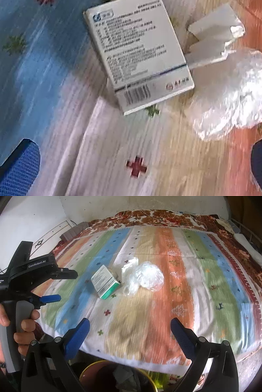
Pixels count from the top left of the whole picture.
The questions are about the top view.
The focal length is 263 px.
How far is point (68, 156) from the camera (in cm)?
20.5
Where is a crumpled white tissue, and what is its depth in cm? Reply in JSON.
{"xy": [215, 32], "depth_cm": 27.9}
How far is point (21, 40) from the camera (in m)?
0.215
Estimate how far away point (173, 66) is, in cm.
23.5
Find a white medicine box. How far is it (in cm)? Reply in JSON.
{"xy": [138, 51], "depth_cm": 23.1}
